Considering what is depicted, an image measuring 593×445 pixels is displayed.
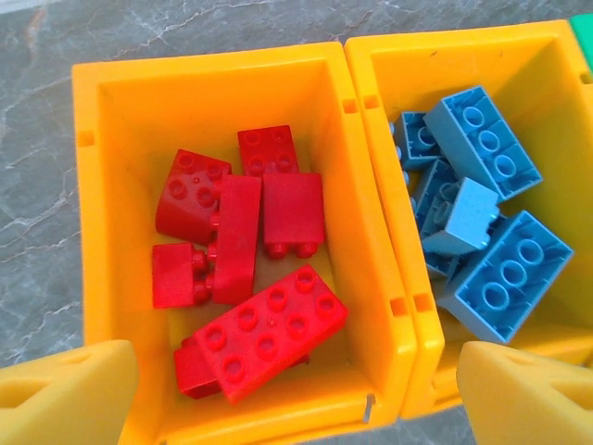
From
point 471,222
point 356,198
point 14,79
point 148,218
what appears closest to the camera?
point 356,198

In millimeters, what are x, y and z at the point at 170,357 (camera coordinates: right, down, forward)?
(-65, 72, 194)

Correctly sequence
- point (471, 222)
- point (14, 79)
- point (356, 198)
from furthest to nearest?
point (14, 79), point (471, 222), point (356, 198)

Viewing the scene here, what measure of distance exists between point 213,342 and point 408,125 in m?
0.166

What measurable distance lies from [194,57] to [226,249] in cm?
9.0

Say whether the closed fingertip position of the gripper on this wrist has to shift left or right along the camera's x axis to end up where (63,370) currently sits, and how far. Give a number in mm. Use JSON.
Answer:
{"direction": "left", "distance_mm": 48}

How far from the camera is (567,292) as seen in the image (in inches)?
7.79

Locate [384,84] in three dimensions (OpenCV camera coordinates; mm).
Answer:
(48, -72, 190)

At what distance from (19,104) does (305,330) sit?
22.6cm

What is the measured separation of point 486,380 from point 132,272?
5.49 inches

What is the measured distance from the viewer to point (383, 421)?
171 mm

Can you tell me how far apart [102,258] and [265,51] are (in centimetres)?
11.2

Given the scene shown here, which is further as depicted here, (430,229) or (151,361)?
(430,229)

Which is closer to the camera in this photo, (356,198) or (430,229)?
(356,198)

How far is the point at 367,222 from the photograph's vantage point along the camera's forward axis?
0.486 feet

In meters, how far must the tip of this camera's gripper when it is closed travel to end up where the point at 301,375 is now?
0.115

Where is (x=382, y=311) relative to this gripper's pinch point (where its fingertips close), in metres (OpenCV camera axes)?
(0.034, 0.000, 0.050)

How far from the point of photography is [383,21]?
0.885 ft

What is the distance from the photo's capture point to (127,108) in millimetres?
164

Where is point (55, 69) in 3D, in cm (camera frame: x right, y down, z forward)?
(-15.5, -10.1, 23.6)

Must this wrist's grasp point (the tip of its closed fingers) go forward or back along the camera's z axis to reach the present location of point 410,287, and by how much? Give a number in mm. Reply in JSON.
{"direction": "forward", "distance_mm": 49}

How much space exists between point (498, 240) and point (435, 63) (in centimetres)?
9.4

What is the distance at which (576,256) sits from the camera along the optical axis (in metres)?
0.189

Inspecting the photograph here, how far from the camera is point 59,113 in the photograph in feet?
0.752

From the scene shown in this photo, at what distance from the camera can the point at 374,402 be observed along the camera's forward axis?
6.38 inches

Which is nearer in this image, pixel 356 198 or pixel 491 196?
pixel 356 198

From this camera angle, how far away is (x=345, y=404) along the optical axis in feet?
0.531
